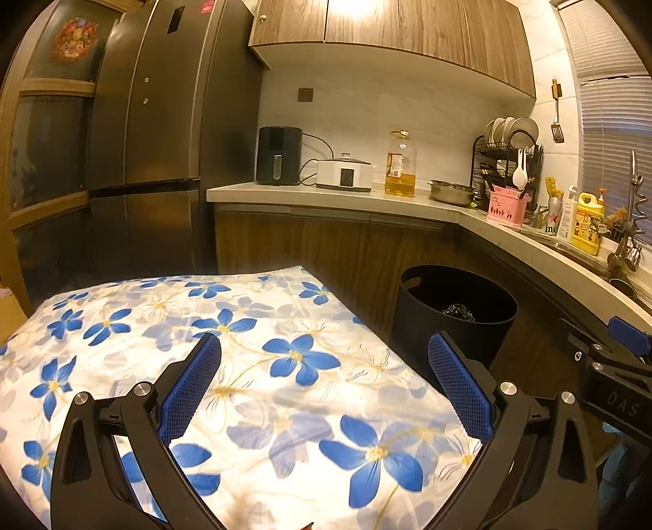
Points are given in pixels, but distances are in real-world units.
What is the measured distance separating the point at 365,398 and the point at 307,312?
0.707 feet

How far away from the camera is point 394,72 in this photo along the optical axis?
1093 mm

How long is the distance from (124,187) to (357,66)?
4.405 ft

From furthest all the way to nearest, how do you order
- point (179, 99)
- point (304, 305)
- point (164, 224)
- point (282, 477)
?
point (164, 224)
point (179, 99)
point (304, 305)
point (282, 477)

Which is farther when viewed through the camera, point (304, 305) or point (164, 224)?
point (164, 224)

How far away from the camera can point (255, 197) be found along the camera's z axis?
89.3 centimetres

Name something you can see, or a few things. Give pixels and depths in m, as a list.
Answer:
- blue-flowered tablecloth [244,360]: 0.296 m

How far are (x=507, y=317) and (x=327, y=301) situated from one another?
0.357 meters

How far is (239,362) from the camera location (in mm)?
292

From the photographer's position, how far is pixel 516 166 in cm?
87.0

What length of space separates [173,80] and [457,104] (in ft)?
4.971

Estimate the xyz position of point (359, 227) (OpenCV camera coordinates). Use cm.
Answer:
(12.9, -14.6, 92.7)

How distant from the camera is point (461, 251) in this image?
0.855m

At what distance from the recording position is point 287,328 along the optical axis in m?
0.382

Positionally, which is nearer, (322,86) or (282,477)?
(282,477)

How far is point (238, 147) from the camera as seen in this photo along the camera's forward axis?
3.670 feet

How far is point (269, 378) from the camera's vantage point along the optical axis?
10.80 inches

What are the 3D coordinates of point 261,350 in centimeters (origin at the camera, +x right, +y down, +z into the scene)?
(-8.5, 11.2, 32.1)
